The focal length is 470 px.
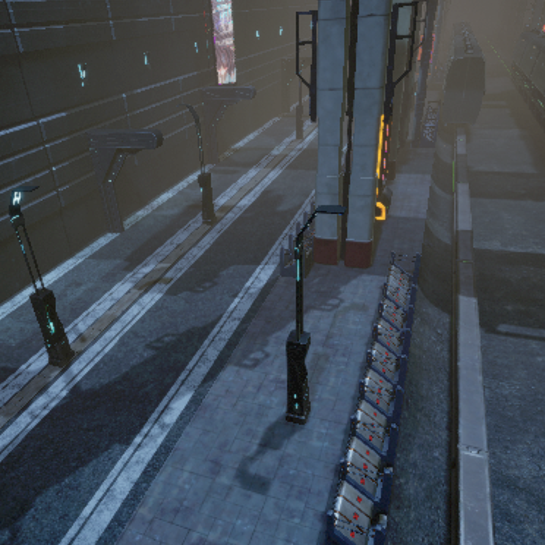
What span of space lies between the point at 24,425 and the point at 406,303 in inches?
482

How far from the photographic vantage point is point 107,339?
15.1m

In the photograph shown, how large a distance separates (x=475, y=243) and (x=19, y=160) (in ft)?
65.6

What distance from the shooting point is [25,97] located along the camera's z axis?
17.4 m

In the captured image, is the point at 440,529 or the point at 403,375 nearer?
the point at 440,529

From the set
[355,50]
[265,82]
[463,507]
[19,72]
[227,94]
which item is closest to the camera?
[463,507]

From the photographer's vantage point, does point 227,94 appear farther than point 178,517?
Yes

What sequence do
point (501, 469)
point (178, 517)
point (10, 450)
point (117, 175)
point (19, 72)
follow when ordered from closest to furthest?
1. point (178, 517)
2. point (10, 450)
3. point (501, 469)
4. point (19, 72)
5. point (117, 175)

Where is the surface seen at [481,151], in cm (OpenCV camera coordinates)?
(1501, -874, 3608)

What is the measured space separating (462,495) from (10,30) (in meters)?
20.2

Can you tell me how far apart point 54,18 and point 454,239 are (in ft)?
64.4

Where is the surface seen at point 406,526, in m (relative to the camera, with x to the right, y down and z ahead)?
(2.79, 5.39, 10.03)

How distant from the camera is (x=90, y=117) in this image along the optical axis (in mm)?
20745

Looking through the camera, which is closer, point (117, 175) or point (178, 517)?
point (178, 517)

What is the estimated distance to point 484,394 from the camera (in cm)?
1309

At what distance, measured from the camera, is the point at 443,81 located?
2302 inches

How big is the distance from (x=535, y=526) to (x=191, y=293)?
478 inches

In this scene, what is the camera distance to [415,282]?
17407 millimetres

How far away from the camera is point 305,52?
5363 cm

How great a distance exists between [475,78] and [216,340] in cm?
3272

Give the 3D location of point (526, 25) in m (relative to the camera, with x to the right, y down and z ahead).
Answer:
(40.10, -39.29, 80.46)

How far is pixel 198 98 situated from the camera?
30.5m

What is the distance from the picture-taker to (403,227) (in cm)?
2204
